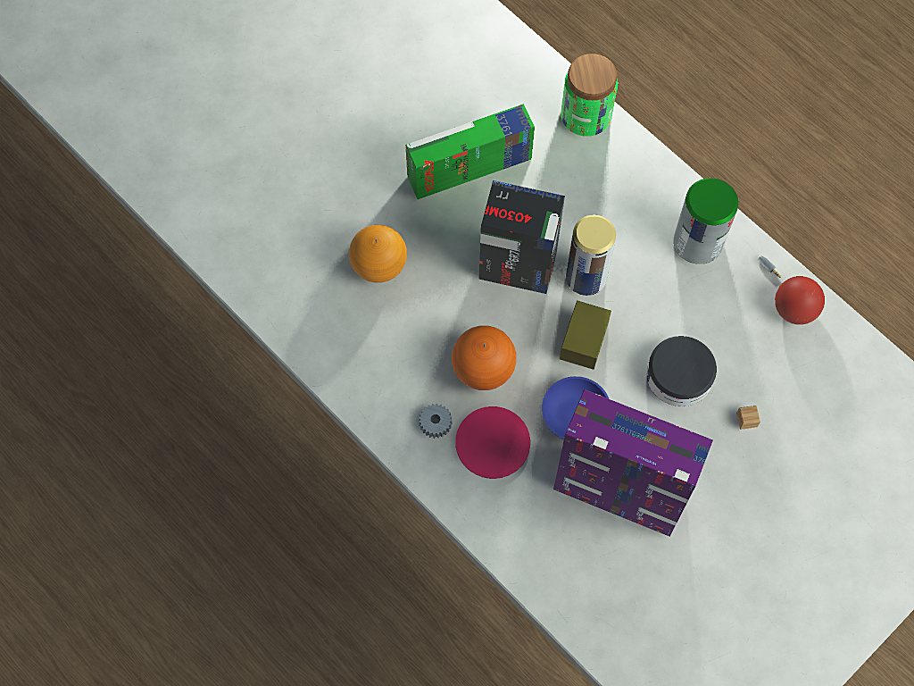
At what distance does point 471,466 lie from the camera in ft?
6.148

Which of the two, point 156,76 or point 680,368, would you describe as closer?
point 680,368

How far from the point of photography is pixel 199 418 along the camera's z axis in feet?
8.728

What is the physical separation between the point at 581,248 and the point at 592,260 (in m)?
0.025

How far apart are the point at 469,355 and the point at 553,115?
0.405 metres

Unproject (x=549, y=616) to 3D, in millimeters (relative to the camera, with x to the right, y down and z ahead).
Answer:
(110, 327, 1808)

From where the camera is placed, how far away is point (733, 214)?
6.157 ft

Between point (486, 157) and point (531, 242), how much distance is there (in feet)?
0.649

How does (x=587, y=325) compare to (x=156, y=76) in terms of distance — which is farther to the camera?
(x=156, y=76)

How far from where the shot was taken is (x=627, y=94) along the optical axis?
9.547 ft

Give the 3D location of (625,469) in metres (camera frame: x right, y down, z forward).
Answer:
(0.188, 0.141, 1.691)

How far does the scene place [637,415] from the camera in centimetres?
167.7

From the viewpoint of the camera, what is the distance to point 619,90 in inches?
114.69

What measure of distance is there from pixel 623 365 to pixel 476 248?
0.818 feet

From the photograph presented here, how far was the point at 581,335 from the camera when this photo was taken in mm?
1901

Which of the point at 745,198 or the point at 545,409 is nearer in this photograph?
the point at 545,409

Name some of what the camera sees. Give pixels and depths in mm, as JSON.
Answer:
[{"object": "box", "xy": [629, 463], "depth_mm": 1667}, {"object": "can", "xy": [590, 255], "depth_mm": 1849}]

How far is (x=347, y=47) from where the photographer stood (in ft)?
6.912
